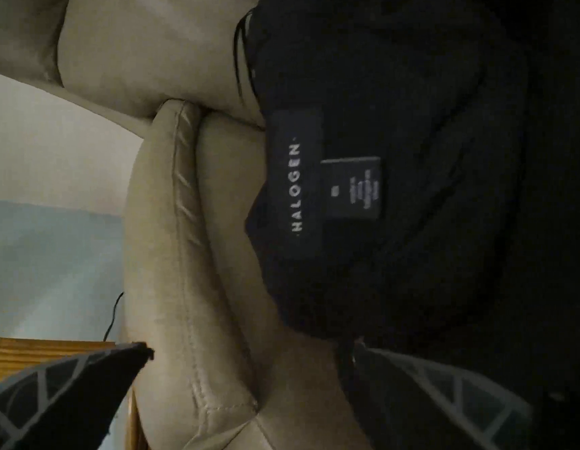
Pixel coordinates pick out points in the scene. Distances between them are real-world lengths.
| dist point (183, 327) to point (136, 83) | 0.387 m |
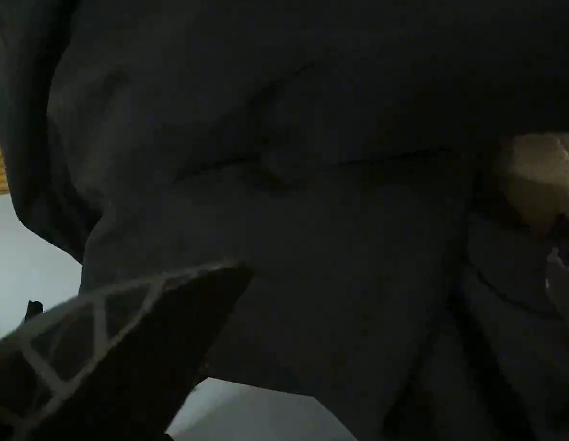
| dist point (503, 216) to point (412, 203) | 0.035 m |
